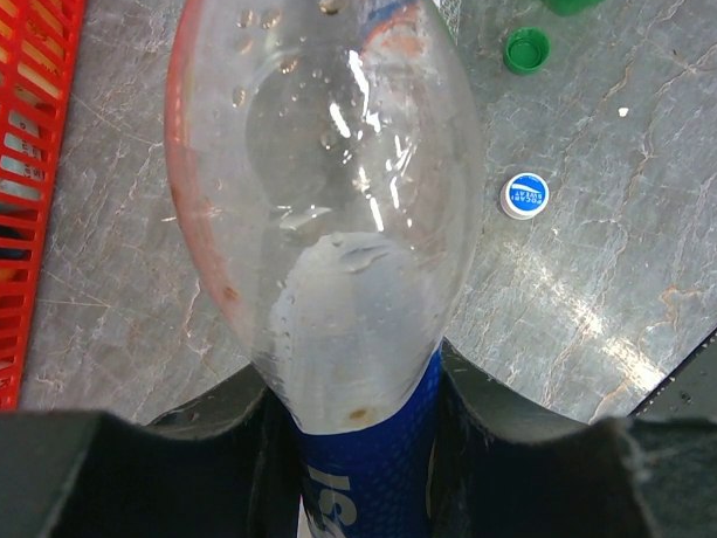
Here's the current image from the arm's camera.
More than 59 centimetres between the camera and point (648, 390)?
No
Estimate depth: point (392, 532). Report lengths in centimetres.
9.5 centimetres
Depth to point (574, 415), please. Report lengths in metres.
0.310 metres
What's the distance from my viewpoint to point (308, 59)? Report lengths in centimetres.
6.5 centimetres
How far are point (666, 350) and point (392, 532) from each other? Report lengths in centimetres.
29.5 centimetres
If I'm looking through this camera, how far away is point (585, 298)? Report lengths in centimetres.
31.4 centimetres
